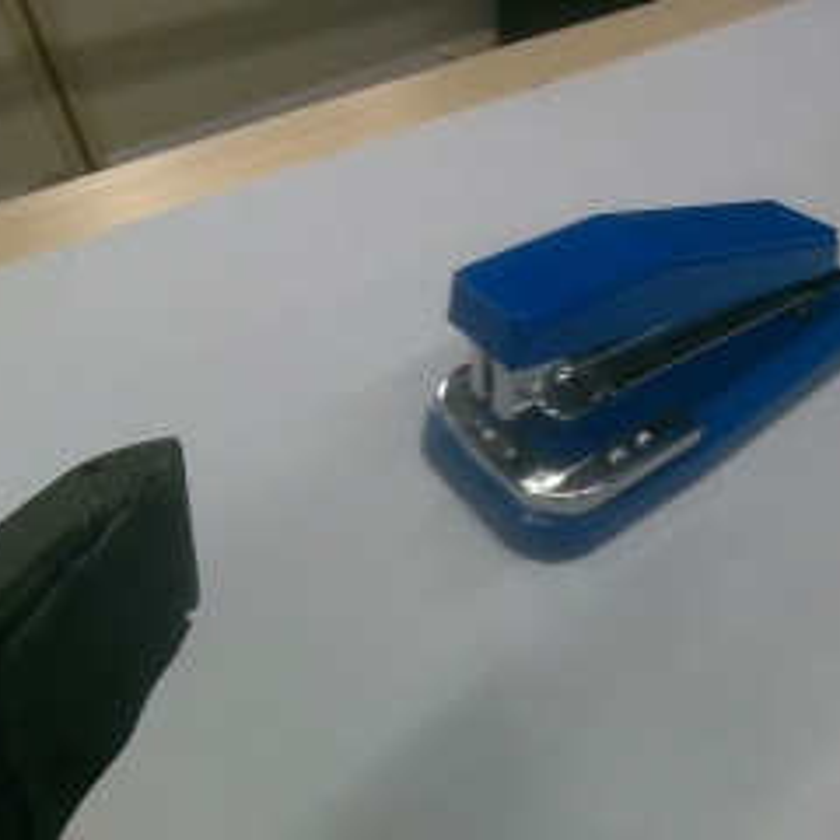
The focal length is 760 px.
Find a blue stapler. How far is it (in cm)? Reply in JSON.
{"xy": [656, 323], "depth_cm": 16.9}
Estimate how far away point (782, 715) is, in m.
0.144
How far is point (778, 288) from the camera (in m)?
0.198
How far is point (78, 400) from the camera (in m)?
0.216
